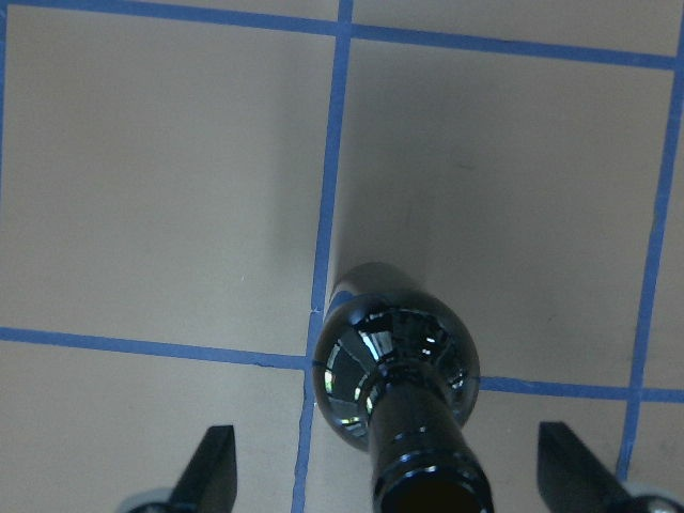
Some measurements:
Input: For alignment with the wine at column 390, row 358, what lateral step should the arm take in meters?
Output: right by 0.005
Input: Range to the wine at column 390, row 358 in meters? Just the number.
Output: 0.190
Input: wrist camera: gripper needs up or down to point at the wine at column 390, row 358?
Output: up
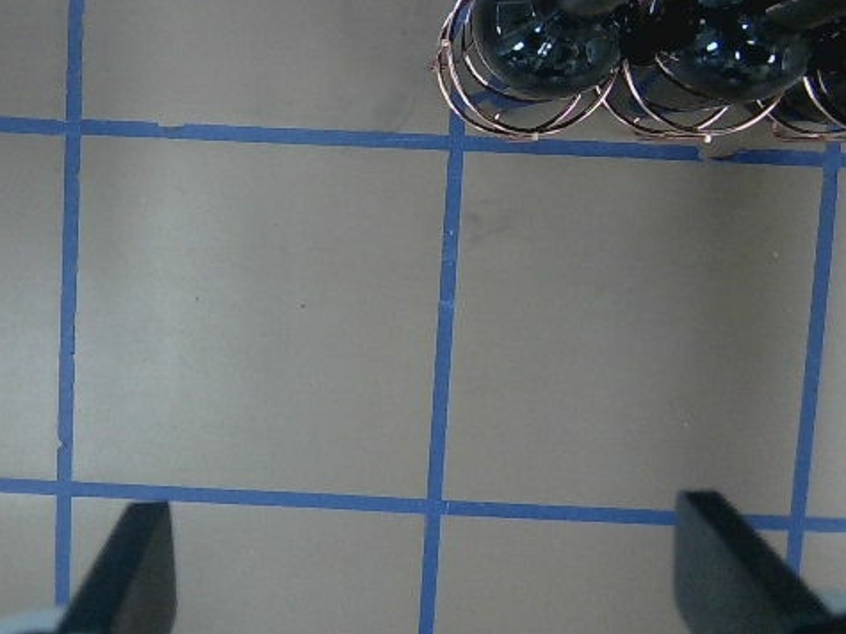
Input: For alignment with the bottles at column 547, row 24, what lateral step should the arm take in meters?
Output: right by 0.066
Input: Range to the bottles at column 547, row 24 in meters? Just the number.
Output: 0.338
Input: wrist camera: gripper needs up or down to point at the bottles at column 547, row 24?
Output: up
